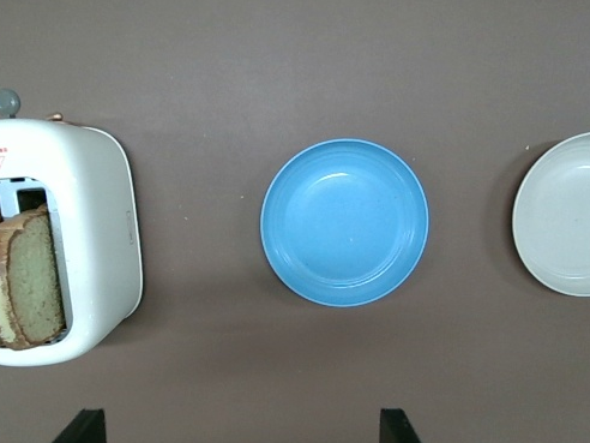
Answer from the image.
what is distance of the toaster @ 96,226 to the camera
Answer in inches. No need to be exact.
around 17 inches
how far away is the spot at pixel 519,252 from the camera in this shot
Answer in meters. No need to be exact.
around 0.57 meters
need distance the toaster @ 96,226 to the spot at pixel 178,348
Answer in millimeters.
around 226 millimeters
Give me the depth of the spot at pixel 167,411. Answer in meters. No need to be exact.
around 0.59 meters
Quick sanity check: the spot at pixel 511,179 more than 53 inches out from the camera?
no
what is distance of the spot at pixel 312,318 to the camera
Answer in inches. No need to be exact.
around 23 inches
